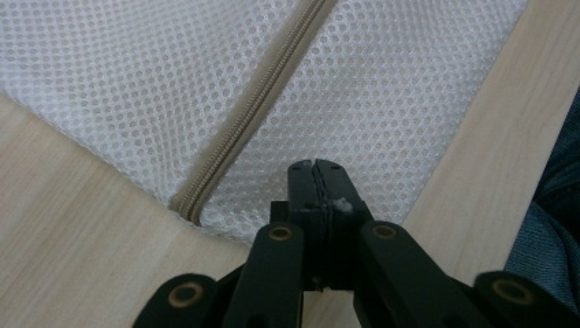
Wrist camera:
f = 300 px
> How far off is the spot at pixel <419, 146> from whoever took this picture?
The camera is 13 cm from the spot at pixel <419, 146>.
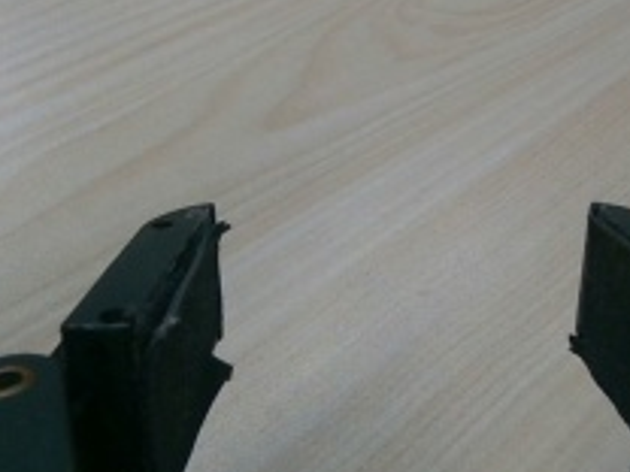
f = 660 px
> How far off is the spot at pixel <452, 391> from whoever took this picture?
The camera is 16 cm from the spot at pixel <452, 391>.
